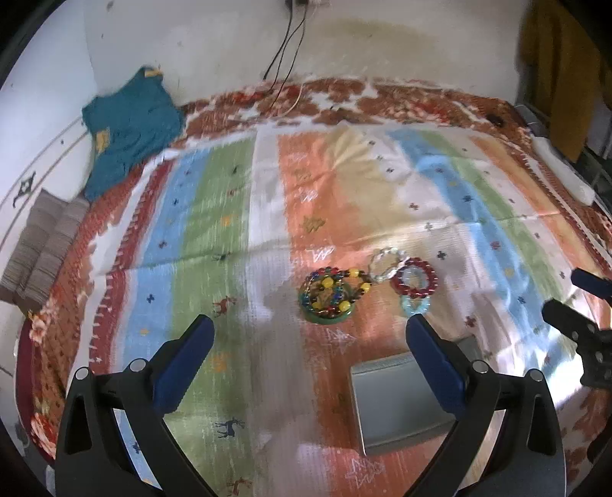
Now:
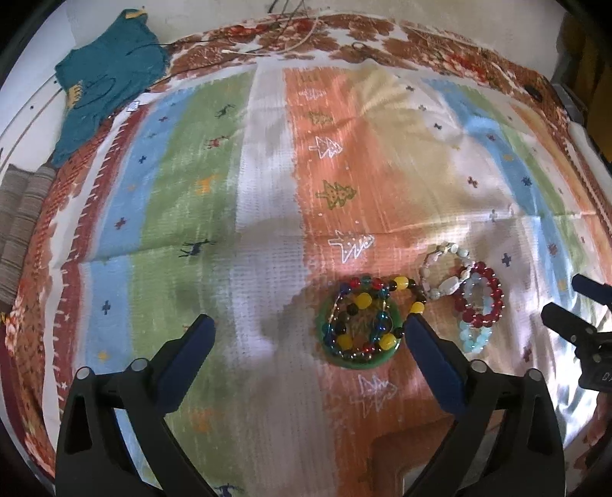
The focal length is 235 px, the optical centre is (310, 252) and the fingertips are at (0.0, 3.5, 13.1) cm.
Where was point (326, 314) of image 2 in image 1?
[304, 291]
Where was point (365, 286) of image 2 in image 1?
[327, 272]
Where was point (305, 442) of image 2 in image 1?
[291, 376]
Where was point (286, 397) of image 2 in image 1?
[278, 342]
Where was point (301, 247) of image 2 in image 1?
[289, 253]
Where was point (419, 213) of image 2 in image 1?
[367, 230]
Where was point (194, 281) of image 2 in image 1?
[222, 275]
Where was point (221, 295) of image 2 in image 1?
[240, 282]
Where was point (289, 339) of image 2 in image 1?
[281, 307]
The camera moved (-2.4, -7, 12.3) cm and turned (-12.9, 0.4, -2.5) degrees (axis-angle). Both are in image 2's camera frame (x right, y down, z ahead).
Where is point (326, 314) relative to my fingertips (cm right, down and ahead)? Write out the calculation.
Match in image 1: (304, 291)
Lens distortion: small
Corrected for the turn = (304, 291) rotated by (12.9, -0.4, 2.5) degrees = (302, 237)
Parallax in y = 237 − 314 = -77 px
Pixels from centre = 237 − 252 = -15 px
Depth = (focal length × move down − pixels from centre × move ahead) / parallax = (235 × (-7) − (-15) × 12.3) / (-77) = (-1645 − (-184.5)) / (-77) = -1460.5 / (-77) = 19.0 cm
Right of the camera ≈ 1.3 cm
Down from the camera ≈ 5.2 cm
From the fingertips = (right, down, depth) − fingertips = (1.3, 5.2, 19.0) − (0.0, 3.5, 13.1) = (1.3, 1.7, 5.9) cm
Between the fingers? no
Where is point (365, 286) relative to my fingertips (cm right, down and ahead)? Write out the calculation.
Match in image 1: (327, 272)
Lens distortion: small
Corrected for the turn = (327, 272) rotated by (12.9, -0.4, 2.5) degrees = (326, 220)
Parallax in y = 220 − 286 = -66 px
Pixels from centre = 220 − 252 = -32 px
Depth = (focal length × move down − pixels from centre × move ahead) / parallax = (235 × (-7) − (-32) × 12.3) / (-66) = (-1645 − (-393.6)) / (-66) = -1251.4 / (-66) = 19.0 cm
Right of the camera = (x − centre x) × depth / focal length = (365 − 310) × 19.0 / 235 = 4.4 cm
Down from the camera = (y − centre y) × depth / focal length = (286 − 252) × 19.0 / 235 = 2.7 cm
From the fingertips = (right, down, depth) − fingertips = (4.4, 2.7, 19.0) − (0.0, 3.5, 13.1) = (4.4, -0.8, 5.9) cm
Between the fingers? no
